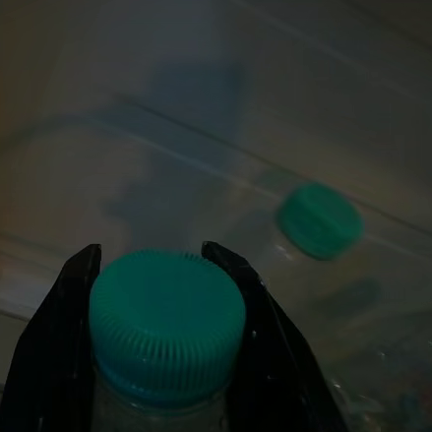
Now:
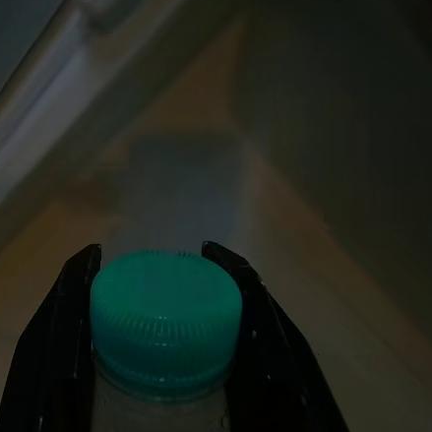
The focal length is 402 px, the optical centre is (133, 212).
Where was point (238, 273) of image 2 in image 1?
on the gripper
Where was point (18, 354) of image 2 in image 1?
on the gripper
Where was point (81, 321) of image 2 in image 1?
on the gripper
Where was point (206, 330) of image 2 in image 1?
on the gripper
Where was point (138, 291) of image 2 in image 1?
on the gripper
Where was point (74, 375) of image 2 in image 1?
on the gripper
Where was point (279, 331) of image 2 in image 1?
on the gripper
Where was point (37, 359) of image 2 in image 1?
on the gripper
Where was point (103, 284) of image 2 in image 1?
on the gripper
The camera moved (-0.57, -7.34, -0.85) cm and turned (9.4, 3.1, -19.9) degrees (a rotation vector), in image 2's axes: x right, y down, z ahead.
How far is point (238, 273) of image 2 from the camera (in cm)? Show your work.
In image 1: it moves with the camera, so can't triangulate
Depth: about 10.6 cm
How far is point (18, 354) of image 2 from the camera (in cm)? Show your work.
In image 1: it moves with the camera, so can't triangulate
Depth: about 7.0 cm
